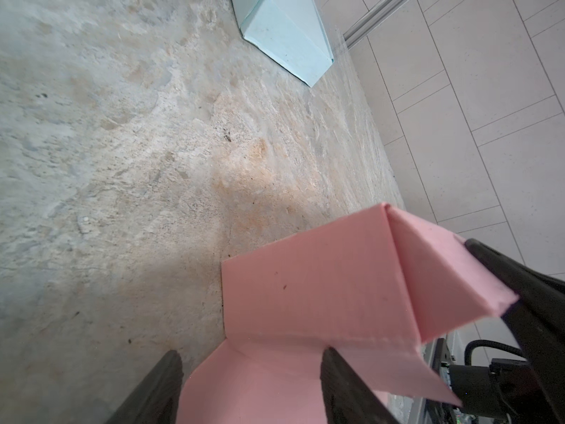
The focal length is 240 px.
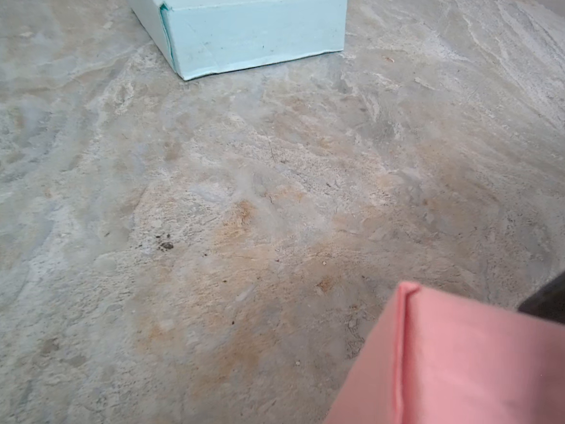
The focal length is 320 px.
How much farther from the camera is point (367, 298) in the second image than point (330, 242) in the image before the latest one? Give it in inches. 2.6 inches.
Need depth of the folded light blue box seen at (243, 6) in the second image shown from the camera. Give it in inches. Approximately 10.1 inches.
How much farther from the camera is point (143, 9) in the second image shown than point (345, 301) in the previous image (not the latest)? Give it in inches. 7.6 inches.
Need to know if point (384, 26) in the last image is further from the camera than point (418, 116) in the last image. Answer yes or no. Yes.
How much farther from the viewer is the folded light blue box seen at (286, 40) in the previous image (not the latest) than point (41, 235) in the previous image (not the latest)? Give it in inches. Approximately 8.4 inches.
